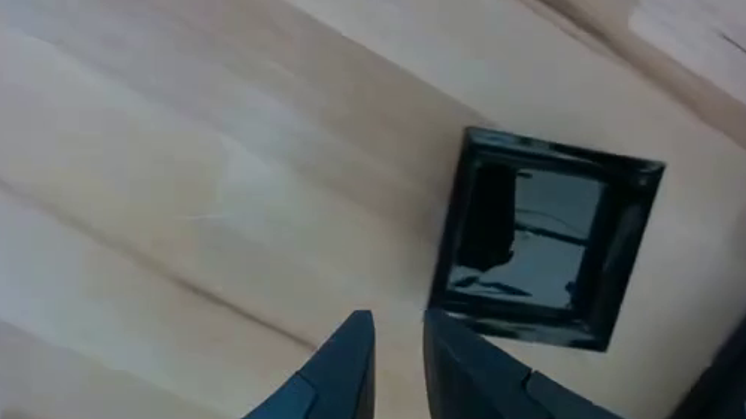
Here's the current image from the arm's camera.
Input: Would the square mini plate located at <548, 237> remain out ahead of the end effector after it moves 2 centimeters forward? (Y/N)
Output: Y
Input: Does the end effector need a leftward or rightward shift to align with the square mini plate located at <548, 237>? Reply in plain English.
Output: From the hand's current position, the square mini plate located at <548, 237> is to the right.
